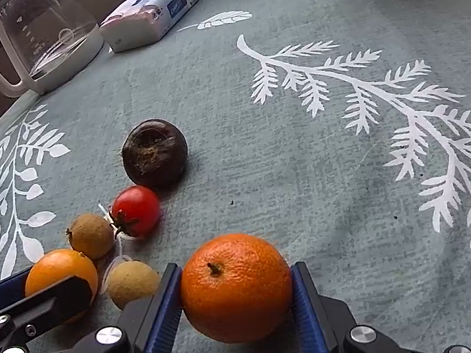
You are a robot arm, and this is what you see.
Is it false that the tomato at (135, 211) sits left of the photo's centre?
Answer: no
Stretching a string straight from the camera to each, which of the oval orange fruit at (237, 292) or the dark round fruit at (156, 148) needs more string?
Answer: the dark round fruit
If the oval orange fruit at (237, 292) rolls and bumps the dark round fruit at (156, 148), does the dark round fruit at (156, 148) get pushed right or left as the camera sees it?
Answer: left
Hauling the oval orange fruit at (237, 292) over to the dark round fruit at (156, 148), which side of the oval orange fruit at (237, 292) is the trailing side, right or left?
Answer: right
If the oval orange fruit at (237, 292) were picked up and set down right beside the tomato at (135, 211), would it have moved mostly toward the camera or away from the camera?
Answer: away from the camera
